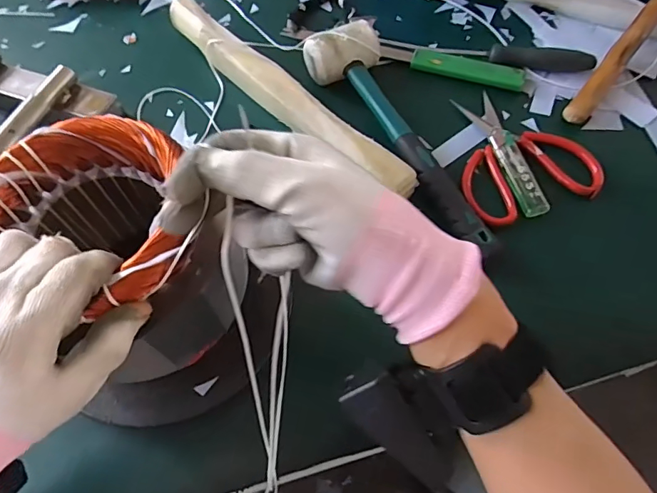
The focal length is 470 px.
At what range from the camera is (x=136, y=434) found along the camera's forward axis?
344mm

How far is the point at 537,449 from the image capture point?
0.218 m

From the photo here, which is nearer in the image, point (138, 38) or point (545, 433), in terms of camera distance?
point (545, 433)

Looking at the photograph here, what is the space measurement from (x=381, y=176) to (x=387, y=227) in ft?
0.654

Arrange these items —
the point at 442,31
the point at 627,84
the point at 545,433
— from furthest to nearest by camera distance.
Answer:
the point at 442,31 → the point at 627,84 → the point at 545,433

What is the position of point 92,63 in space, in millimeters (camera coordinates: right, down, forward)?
(-259, -201, 519)

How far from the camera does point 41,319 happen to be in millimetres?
211

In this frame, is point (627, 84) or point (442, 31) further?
point (442, 31)

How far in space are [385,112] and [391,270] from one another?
10.73 inches

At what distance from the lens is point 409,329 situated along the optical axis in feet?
0.771

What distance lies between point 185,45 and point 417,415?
0.473 m

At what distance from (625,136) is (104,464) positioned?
0.529m

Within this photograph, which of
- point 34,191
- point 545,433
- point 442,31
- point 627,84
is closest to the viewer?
point 545,433

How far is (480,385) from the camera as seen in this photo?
0.215m

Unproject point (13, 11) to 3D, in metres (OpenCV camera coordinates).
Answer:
(-0.376, -0.281, 0.566)

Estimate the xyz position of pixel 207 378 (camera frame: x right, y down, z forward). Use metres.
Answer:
(-0.088, 0.096, 0.342)

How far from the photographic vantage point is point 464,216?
0.394m

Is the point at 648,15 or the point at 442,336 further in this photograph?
the point at 648,15

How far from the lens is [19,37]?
0.542m

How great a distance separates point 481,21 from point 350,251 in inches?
17.51

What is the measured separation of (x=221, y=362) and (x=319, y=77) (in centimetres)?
29.5

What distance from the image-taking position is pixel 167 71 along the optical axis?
514 mm

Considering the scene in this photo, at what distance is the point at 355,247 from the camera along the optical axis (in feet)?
0.698
